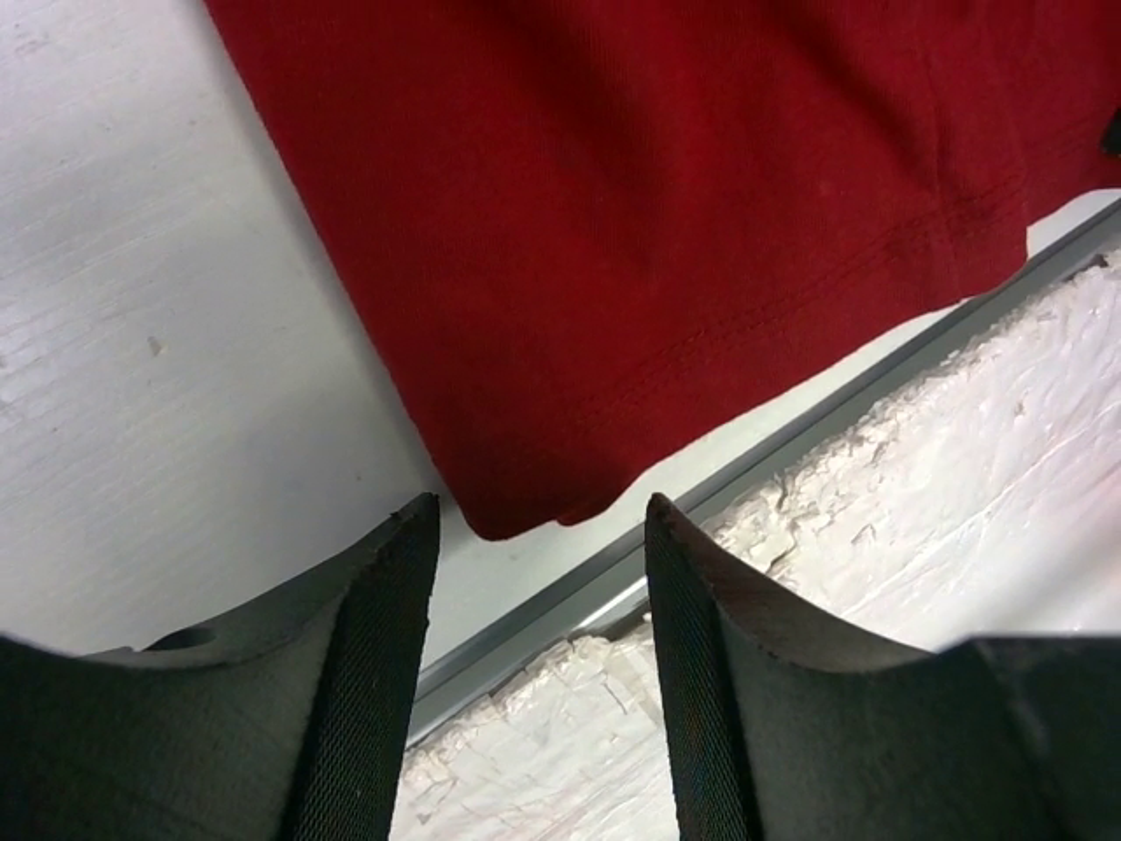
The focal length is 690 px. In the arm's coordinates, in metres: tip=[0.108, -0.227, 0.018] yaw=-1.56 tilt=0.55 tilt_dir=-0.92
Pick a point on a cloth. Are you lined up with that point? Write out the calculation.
Cloth: at (613, 219)
Spot straight below the gripper: (524, 525)
Gap right in the picture: about 0.021 m
Gap up in the picture: about 0.065 m
Picture right, in the arm's axes = (cos(yaw), sin(yaw)) = (cos(-1.56), sin(-1.56)) = (0.011, -1.000)
Picture up, in the arm's axes = (-sin(yaw), cos(yaw)) = (1.000, 0.011)
Move = gap right * picture right + gap up * picture up = 0.021 * (0.011, -1.000) + 0.065 * (1.000, 0.011) = (0.065, -0.020) m
New position = tip + move = (0.108, -0.227) + (0.065, -0.020) = (0.173, -0.247) m
Distance to move = sqrt(0.065^2 + (-0.020)^2) = 0.068 m
Lined up (within 0.02 m)? 0.068 >= 0.02, so no
